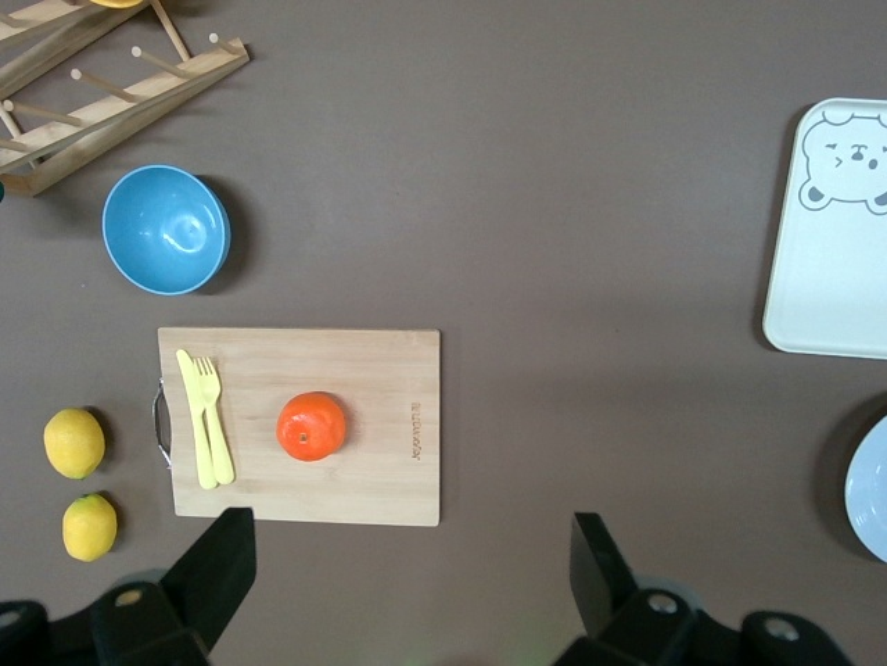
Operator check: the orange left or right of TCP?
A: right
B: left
B
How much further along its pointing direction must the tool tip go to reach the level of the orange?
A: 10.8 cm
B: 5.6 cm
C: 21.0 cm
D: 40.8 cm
D
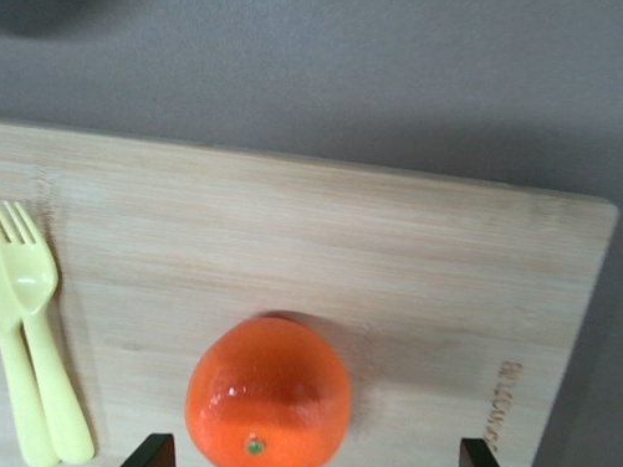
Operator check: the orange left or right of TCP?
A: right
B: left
B
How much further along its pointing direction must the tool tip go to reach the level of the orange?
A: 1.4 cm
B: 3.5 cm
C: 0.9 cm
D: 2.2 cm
B
